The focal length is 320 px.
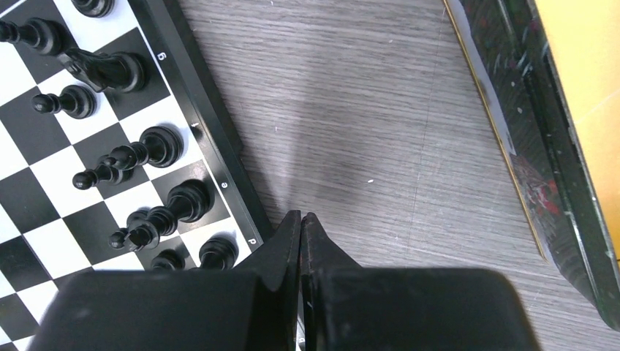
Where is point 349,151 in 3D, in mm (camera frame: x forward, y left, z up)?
(154, -21, 14)

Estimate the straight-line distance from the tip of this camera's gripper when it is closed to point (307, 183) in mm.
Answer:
21

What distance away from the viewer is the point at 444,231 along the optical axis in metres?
0.158

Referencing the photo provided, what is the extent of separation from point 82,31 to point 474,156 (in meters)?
0.186

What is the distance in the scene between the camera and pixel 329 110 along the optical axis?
0.150m

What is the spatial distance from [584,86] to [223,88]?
15.7 centimetres

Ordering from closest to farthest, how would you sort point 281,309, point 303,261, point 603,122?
1. point 281,309
2. point 303,261
3. point 603,122

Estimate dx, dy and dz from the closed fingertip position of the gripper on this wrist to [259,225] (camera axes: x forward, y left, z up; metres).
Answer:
(0.007, 0.020, -0.005)

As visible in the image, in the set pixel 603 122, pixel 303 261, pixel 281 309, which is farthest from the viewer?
pixel 603 122

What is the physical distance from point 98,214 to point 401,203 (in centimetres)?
16.0

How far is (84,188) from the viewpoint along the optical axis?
138 millimetres

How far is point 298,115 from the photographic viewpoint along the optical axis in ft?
0.501

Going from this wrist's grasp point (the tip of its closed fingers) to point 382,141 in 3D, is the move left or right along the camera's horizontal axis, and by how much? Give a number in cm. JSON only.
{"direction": "right", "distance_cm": 3.9}

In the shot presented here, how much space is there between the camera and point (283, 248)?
9.5 cm

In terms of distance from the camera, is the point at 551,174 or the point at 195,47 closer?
the point at 551,174

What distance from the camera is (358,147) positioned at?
0.153 meters

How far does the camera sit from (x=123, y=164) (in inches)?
4.75

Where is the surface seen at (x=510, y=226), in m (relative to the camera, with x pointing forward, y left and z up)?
(0.152, -0.099, -0.023)

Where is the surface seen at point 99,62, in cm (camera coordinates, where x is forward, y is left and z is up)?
(12.2, 8.1, 4.6)

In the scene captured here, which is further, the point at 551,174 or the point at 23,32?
the point at 23,32

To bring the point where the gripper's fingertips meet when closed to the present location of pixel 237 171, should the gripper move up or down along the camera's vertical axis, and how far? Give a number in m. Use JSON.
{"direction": "up", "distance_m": 0.022}

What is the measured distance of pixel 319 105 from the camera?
0.150 meters

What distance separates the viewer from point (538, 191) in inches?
4.90

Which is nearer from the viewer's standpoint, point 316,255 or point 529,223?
point 316,255

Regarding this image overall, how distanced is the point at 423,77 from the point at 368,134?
34mm

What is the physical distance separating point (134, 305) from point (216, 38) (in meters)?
0.143

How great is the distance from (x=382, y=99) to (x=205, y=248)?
0.110 metres
